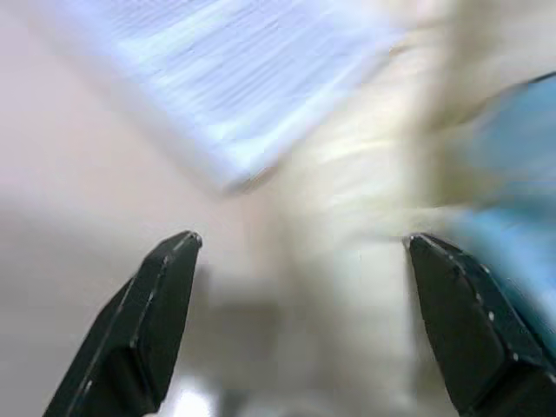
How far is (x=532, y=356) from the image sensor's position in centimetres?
6.3

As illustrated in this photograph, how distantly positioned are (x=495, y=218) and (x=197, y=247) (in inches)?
3.43

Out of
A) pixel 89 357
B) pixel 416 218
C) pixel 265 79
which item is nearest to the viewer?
pixel 89 357

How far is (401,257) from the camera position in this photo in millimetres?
112

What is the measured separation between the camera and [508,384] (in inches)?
2.62

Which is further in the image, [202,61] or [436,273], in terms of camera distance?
[202,61]

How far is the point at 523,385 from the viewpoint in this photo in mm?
64

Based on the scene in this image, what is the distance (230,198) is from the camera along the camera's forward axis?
5.23 inches

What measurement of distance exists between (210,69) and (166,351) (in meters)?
0.120

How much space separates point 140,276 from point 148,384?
0.88 inches

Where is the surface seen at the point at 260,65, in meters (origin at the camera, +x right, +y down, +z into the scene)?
(-0.010, -0.065, 0.160)

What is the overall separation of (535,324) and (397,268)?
4.1 cm

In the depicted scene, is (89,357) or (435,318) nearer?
(89,357)

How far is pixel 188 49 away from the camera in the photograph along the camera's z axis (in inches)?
6.25

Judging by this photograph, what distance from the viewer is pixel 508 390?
6.7cm

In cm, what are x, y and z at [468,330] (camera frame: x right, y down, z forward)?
(4.0, 2.6, 7.5)

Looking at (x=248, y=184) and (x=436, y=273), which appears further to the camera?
(x=248, y=184)

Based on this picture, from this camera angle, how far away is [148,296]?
0.074m

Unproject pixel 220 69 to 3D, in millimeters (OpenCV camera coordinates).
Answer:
(-27, -62, 156)

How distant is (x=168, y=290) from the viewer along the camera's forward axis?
8.2 cm

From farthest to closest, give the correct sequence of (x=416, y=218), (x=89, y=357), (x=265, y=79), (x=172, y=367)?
(x=265, y=79) > (x=416, y=218) > (x=172, y=367) > (x=89, y=357)

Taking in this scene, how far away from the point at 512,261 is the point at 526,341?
0.101ft

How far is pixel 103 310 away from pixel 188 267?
3.1 cm
